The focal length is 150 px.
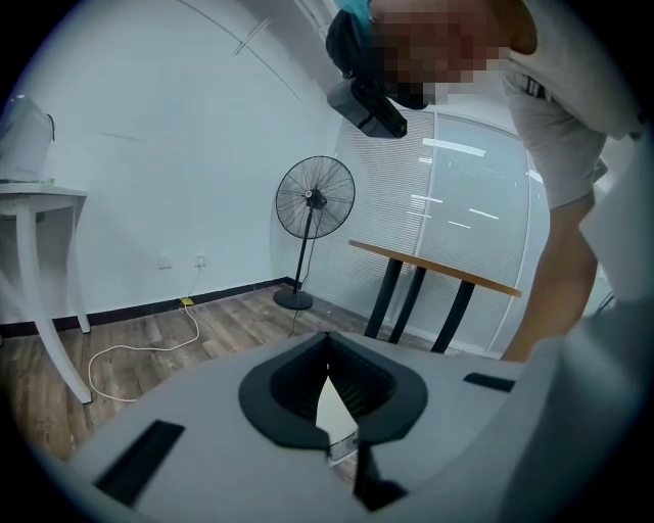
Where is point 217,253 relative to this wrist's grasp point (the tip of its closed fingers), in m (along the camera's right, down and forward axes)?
(-0.942, -0.096, 1.024)

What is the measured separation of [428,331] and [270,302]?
1.72m

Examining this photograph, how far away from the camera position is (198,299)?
3.407ft

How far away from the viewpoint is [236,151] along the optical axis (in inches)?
39.61

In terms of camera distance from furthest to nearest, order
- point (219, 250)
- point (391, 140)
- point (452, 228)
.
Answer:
point (391, 140), point (452, 228), point (219, 250)

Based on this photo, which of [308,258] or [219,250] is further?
[308,258]

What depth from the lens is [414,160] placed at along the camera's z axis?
136.9 cm

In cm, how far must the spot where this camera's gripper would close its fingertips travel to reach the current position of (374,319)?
82.2

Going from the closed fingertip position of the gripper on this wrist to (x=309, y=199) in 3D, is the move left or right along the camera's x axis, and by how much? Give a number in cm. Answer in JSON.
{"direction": "left", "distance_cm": 19.1}

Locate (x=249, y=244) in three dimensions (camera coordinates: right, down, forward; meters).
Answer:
(-0.774, -0.141, 1.424)

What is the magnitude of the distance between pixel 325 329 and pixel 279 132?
6.514 ft

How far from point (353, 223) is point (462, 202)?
118.0 centimetres

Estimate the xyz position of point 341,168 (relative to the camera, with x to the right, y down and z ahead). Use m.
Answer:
(0.128, -0.863, 1.335)

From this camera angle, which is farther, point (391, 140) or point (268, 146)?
point (391, 140)

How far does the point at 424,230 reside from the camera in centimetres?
138.4

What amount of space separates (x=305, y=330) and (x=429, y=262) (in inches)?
42.67

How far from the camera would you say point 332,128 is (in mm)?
1720

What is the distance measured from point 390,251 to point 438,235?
120.4cm

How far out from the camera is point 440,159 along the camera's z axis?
4.088 feet

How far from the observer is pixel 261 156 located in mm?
1224

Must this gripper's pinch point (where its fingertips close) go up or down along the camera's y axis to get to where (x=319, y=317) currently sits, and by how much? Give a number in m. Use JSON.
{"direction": "down", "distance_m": 0.522}

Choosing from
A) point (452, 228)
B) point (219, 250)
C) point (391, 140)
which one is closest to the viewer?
point (219, 250)

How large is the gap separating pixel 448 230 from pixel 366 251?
874mm

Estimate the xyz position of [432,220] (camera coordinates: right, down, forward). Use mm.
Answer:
(1041, -388, 1345)

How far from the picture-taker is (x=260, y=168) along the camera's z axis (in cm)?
126.1

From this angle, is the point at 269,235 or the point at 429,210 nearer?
the point at 429,210

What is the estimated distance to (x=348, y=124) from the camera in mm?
1629
